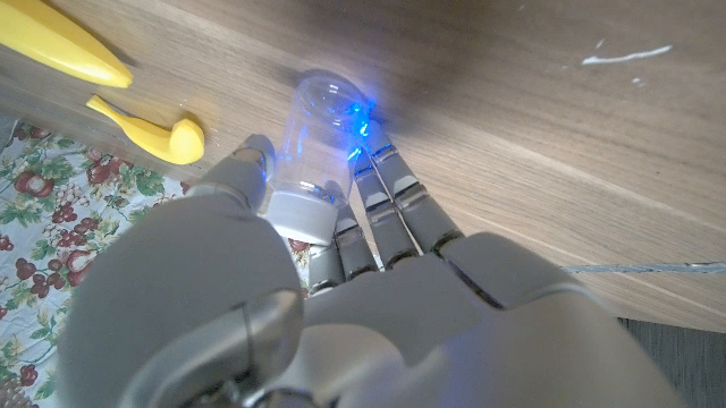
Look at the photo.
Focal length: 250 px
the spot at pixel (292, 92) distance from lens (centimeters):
16.5
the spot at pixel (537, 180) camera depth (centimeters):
16.2
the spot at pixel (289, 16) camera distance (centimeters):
11.5
